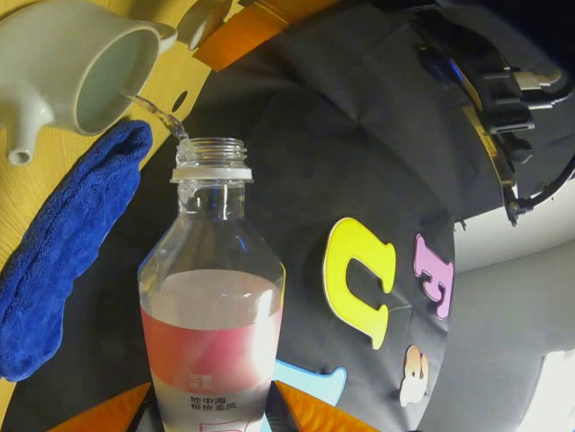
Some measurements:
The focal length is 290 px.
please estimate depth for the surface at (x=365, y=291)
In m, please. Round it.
0.69 m

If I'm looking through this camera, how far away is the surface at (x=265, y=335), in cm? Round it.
9 cm

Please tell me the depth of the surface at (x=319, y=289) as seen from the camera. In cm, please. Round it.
60 cm

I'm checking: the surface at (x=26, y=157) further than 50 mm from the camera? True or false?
True

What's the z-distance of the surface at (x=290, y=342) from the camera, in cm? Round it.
50 cm

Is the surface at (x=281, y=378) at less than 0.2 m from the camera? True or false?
False

